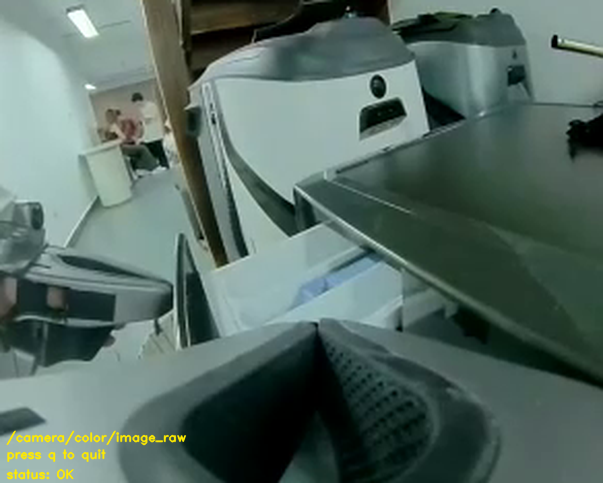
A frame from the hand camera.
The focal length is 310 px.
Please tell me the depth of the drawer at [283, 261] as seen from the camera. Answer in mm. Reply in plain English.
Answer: Depth: 311 millimetres.
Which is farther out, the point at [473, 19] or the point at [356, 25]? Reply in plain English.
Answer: Farther: the point at [473, 19]
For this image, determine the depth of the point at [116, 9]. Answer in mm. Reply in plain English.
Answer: I'd estimate 3093 millimetres.
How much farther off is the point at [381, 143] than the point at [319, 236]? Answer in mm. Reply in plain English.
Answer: Roughly 333 millimetres farther from the camera.
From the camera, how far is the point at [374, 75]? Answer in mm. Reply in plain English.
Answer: It's 605 millimetres away.
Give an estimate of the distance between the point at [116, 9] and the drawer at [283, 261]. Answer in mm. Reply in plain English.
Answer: Looks like 4774 millimetres.
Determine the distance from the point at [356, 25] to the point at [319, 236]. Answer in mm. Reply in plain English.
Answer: About 525 millimetres apart.
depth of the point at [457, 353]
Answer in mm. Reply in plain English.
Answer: That's 84 millimetres.
